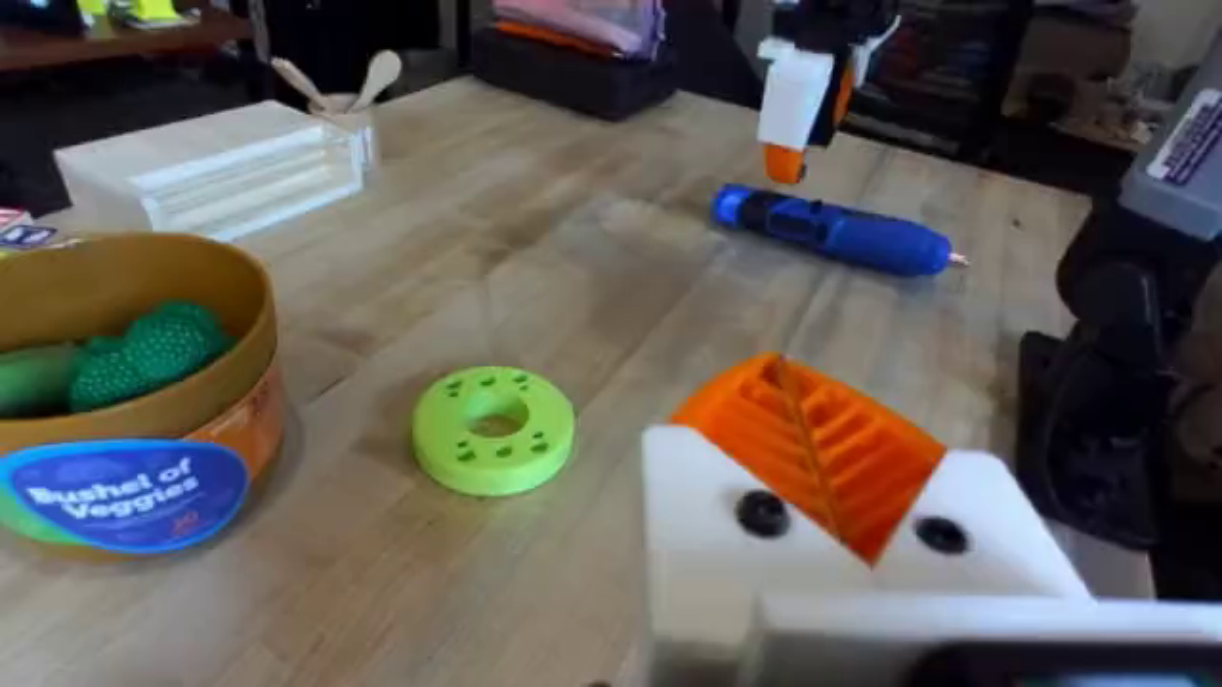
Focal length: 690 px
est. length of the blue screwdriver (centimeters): 21
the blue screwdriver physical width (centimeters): 5
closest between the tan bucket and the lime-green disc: tan bucket
